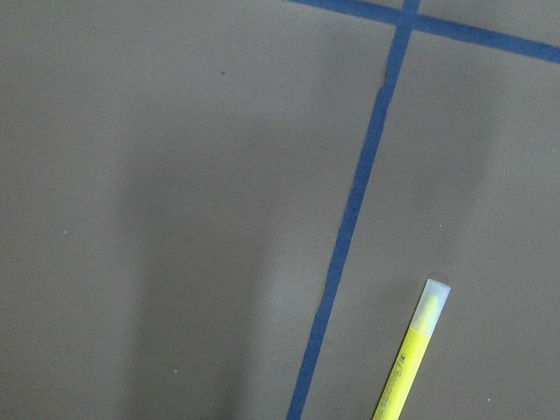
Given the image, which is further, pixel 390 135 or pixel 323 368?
pixel 323 368

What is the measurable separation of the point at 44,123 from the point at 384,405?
315mm

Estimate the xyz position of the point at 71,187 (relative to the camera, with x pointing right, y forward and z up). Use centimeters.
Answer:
(-15.2, 29.2, 1.5)

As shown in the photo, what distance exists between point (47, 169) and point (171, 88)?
108mm

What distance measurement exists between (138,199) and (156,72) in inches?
3.53

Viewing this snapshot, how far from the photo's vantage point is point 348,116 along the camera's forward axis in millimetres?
271

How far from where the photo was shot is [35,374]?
0.31 metres

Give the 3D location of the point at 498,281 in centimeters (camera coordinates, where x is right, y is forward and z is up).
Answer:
(14.8, 27.5, -4.9)

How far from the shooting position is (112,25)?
0.28 meters

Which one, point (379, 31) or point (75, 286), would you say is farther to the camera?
point (75, 286)

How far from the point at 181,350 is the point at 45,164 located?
168 millimetres

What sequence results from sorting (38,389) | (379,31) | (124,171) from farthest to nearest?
(38,389) > (124,171) > (379,31)

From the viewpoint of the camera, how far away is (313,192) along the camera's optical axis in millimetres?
279

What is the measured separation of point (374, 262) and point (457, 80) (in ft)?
0.43

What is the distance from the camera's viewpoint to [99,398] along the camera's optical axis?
1.014ft

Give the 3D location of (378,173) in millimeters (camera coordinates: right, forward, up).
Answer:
(66, 274, 24)

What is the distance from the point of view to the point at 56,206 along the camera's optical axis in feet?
0.97

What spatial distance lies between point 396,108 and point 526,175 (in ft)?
0.31

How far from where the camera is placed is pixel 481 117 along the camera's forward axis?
26.4 centimetres

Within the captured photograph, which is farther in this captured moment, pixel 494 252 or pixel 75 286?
pixel 75 286

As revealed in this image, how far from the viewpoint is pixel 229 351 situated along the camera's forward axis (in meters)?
0.30

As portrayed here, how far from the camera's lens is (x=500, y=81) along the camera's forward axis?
0.855ft

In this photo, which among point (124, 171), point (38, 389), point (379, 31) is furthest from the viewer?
point (38, 389)
